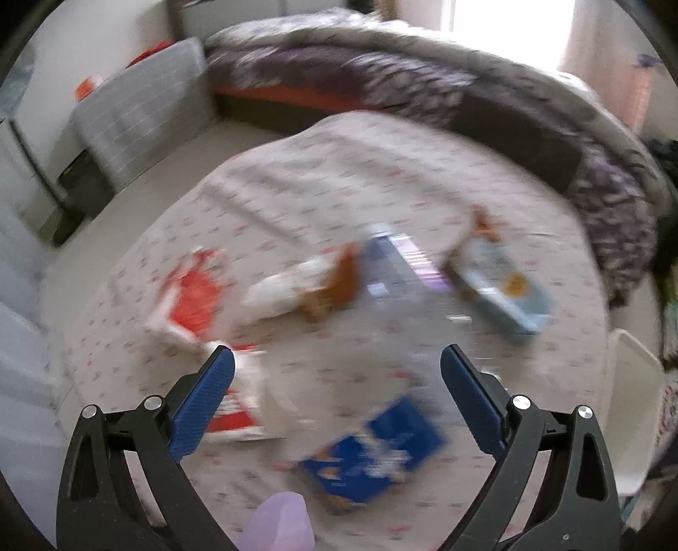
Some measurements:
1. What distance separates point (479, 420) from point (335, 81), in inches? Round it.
28 inches
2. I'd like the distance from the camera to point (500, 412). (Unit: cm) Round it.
6 centimetres
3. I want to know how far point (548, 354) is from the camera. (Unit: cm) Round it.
19 centimetres
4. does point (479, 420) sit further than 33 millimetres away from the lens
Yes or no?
yes
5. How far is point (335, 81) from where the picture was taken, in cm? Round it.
52 centimetres
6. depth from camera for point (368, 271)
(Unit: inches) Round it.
8 inches
